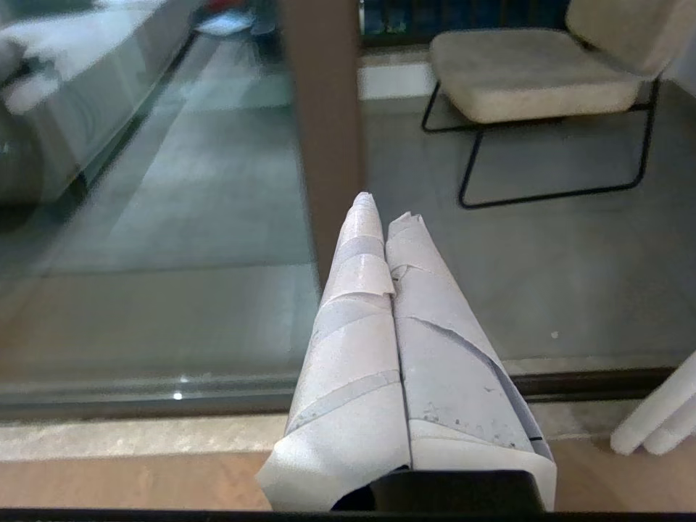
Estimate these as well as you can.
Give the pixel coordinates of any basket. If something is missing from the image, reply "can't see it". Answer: can't see it
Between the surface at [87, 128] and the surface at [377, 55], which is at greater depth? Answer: the surface at [377, 55]
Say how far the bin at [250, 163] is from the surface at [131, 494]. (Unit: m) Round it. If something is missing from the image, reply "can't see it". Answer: can't see it
